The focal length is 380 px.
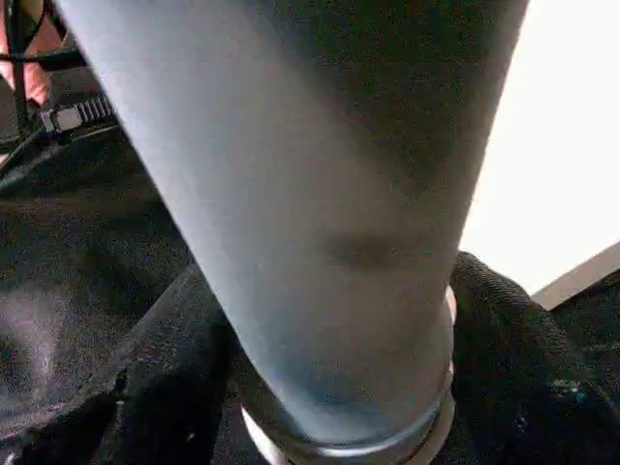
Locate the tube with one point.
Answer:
[320, 193]

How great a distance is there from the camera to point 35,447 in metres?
0.053
